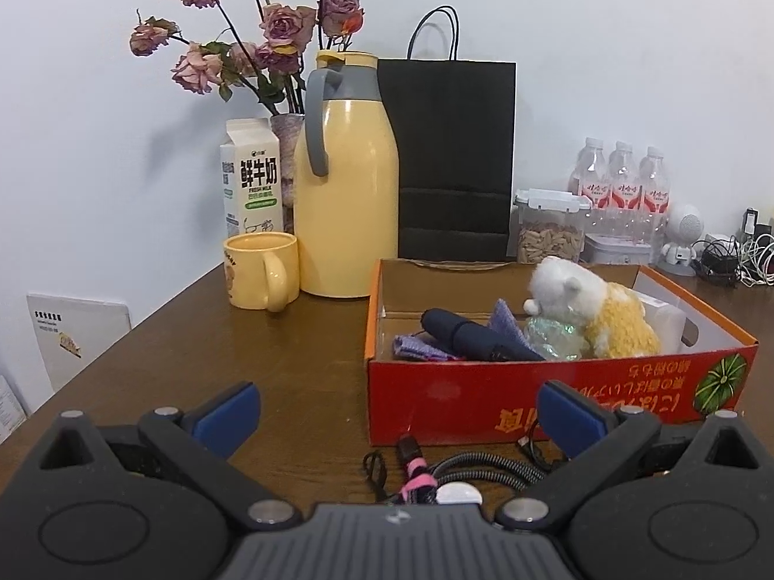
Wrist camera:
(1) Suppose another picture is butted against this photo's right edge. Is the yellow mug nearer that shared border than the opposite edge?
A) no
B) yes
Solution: A) no
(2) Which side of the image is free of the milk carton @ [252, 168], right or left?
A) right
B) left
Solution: A) right
